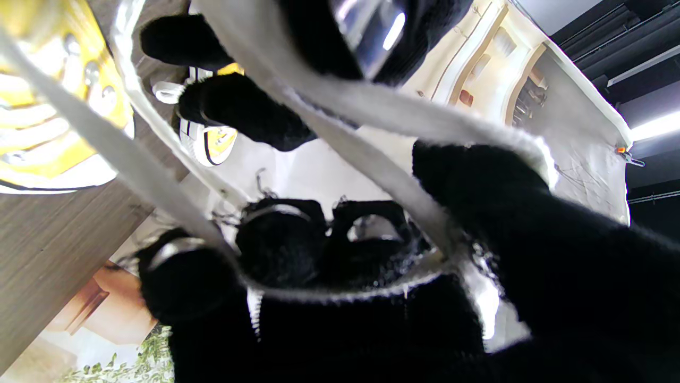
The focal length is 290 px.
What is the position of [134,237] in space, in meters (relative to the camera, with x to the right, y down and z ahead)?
(-0.292, 0.059, 0.414)

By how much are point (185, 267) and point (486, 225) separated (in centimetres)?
6.9

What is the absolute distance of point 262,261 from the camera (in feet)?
0.229

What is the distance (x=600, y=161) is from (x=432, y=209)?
1201 millimetres

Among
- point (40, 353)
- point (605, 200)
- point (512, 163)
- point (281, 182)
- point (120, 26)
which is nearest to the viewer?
point (512, 163)

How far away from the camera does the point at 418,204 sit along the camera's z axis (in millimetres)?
81

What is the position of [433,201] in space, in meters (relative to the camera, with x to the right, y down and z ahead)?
(0.027, 0.002, 0.080)

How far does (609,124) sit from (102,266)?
1.459 metres

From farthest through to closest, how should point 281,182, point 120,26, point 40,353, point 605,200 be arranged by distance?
point 605,200
point 281,182
point 40,353
point 120,26

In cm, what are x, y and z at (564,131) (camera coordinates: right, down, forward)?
(70.8, -20.2, 89.7)

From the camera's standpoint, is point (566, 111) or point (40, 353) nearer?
point (40, 353)

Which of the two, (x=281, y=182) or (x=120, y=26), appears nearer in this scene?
(x=120, y=26)

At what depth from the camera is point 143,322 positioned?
400mm

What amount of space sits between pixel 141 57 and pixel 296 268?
0.207 meters

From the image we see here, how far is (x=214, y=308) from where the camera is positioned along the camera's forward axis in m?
0.071

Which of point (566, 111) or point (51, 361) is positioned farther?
point (566, 111)

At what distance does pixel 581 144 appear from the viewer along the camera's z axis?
36.09 inches

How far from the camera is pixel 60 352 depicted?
1.165 ft

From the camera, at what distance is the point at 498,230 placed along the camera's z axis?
61 mm

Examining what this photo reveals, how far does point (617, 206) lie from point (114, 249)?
1.322 metres

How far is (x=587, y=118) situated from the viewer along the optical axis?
96.1 cm

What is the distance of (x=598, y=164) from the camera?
93.2 cm

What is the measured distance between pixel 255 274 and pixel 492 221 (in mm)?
55
